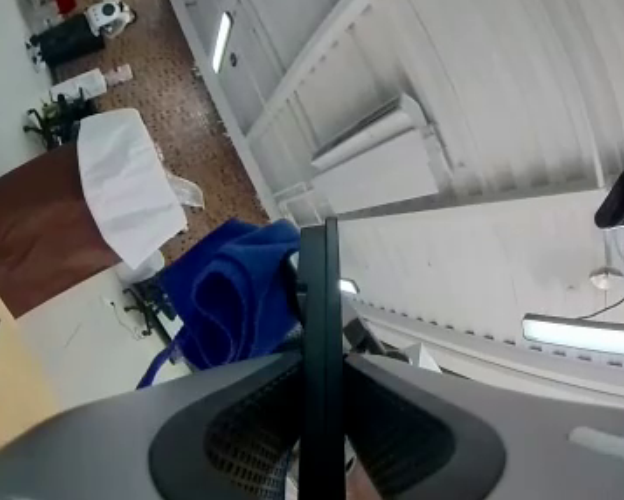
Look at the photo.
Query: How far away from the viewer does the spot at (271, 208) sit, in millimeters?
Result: It's about 4548 millimeters away.
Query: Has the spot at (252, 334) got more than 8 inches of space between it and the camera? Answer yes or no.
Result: no
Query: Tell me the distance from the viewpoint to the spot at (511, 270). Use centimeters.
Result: Approximately 183.4 centimeters.
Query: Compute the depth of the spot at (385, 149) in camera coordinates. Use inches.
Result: I'd say 76.3 inches.
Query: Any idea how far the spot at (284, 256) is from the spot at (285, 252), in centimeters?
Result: approx 0.3 centimeters
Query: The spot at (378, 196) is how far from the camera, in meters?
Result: It's 2.304 meters away.
